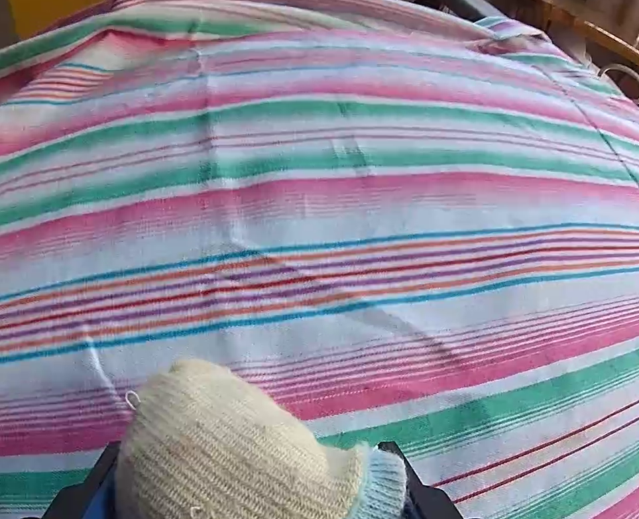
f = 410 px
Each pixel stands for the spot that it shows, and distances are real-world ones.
straight-line distance pixel (71, 329) to pixel (461, 494):
6.1 inches
dist pixel (302, 495) to pixel (411, 203):
5.7 inches
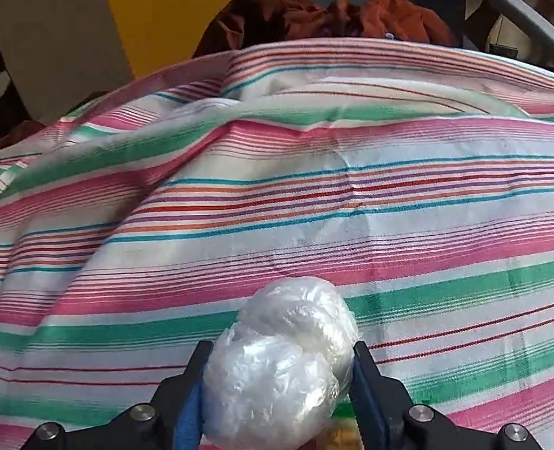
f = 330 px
straight-line distance pixel (273, 137) to pixel (98, 272):
5.1 inches
dist pixel (368, 166) to pixel (268, 382):
5.6 inches
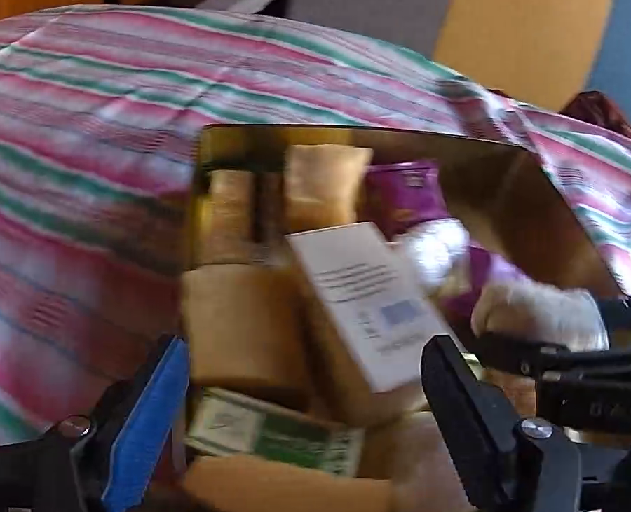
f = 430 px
straight-line distance pixel (81, 202) to pixel (333, 305):
8.2 inches
dist pixel (240, 408) to pixel (498, 352):
4.6 inches
